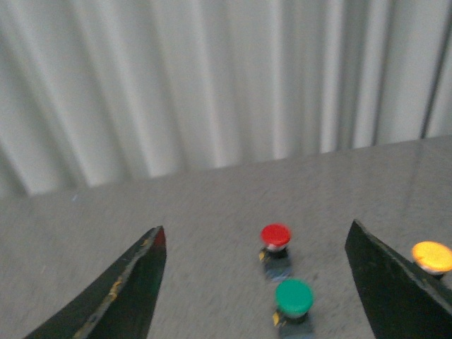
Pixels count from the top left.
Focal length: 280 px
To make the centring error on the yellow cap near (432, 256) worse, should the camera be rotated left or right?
Left.
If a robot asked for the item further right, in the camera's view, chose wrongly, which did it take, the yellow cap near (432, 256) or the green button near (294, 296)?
The green button.
